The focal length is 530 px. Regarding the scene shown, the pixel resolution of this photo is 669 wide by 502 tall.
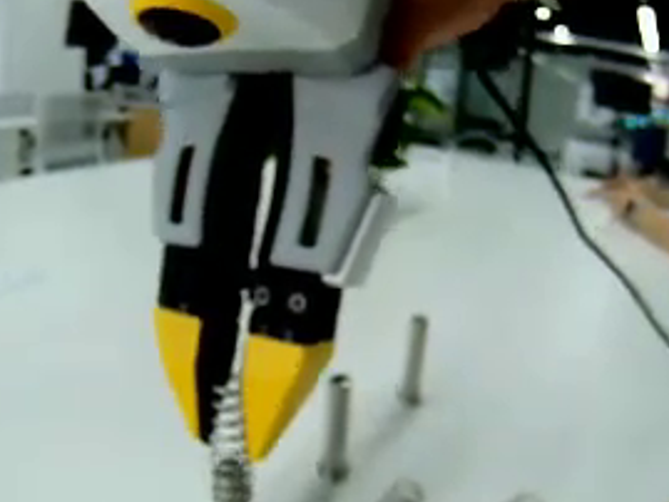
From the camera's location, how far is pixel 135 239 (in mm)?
615

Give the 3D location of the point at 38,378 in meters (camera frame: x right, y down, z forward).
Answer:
(-0.203, 0.083, 0.311)

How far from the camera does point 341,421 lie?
9.68 inches

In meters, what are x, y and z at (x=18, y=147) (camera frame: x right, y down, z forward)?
(-1.804, -0.602, 2.581)

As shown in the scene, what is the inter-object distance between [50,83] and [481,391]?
5495 mm

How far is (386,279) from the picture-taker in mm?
546

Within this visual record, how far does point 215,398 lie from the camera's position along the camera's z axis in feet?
0.569

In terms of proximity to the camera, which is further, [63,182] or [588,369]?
[63,182]

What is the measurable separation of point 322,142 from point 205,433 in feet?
0.350

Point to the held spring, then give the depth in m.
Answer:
[227, 421], 0.168 m

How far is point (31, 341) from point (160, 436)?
6.40 inches

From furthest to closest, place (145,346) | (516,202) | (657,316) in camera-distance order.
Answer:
(516,202), (657,316), (145,346)

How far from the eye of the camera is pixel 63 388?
0.305 m

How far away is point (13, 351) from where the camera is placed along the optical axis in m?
0.339

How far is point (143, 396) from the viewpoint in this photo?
12.20 inches

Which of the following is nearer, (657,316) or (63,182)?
(657,316)

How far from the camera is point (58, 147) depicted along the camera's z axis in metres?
2.862

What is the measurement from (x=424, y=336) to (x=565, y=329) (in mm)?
210
